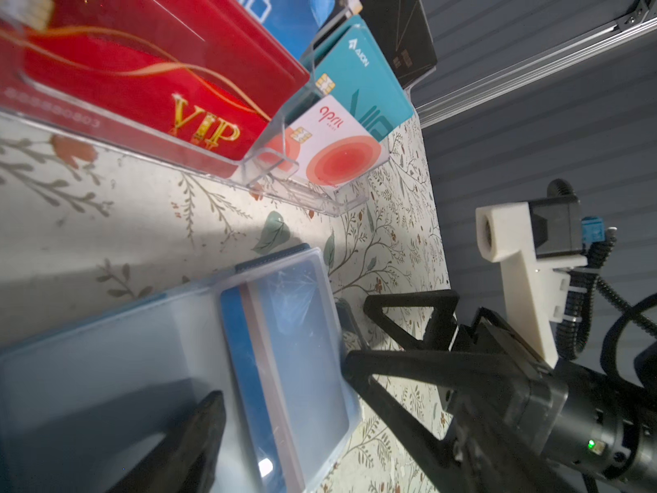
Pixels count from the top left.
depth to the surface at (490, 363) = 12 centimeters
closer to viewer the surface at (375, 371) vs the surface at (373, 166) = The surface at (375, 371)
the surface at (230, 341) depth (from camera) = 10 centimeters
